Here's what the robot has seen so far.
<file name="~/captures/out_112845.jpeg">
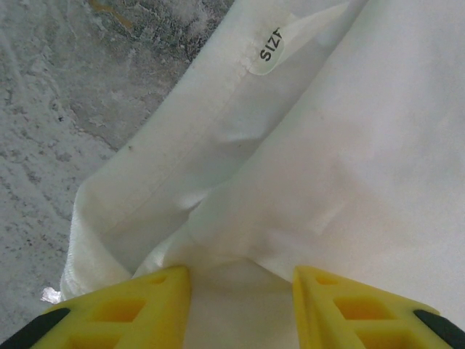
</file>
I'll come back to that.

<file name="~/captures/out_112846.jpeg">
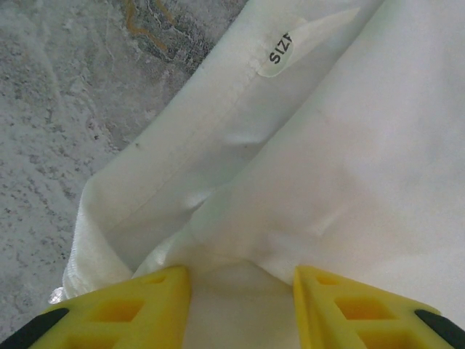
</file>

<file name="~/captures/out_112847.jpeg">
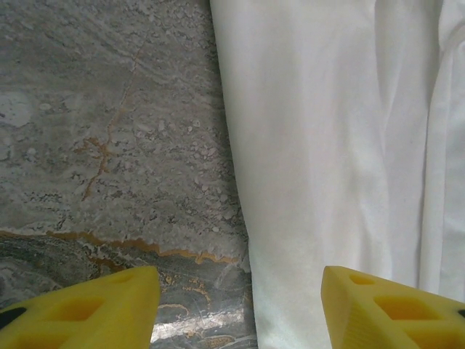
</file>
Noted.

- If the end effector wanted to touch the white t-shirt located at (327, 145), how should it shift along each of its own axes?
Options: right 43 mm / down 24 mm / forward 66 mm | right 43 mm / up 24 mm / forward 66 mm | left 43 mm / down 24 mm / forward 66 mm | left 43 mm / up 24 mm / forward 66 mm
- right 43 mm / up 24 mm / forward 66 mm
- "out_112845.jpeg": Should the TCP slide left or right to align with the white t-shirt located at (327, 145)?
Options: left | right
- right
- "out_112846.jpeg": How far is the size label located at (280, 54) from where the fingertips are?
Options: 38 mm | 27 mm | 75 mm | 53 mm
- 75 mm
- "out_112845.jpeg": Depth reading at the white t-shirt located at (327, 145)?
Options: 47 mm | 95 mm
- 95 mm
